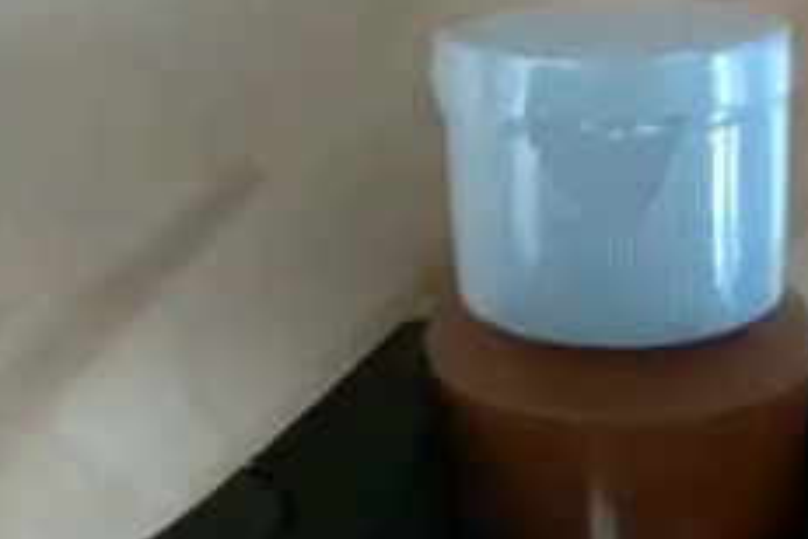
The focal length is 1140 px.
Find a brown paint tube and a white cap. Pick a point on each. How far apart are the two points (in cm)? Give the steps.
Brown paint tube: pixel (631, 435), depth: about 7.8 cm
White cap: pixel (613, 106), depth: about 7.8 cm
Difference in the image plane: about 2.2 cm
Depth difference = 7.8 - 7.8 = 0.0 cm
Straight-line distance = sqrt(difference in the image plane^2 + depth difference^2) = sqrt(2.2^2 + 0.0^2) = 2.2 cm
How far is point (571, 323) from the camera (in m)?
0.082
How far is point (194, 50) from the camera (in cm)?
10.4
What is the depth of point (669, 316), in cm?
8.2
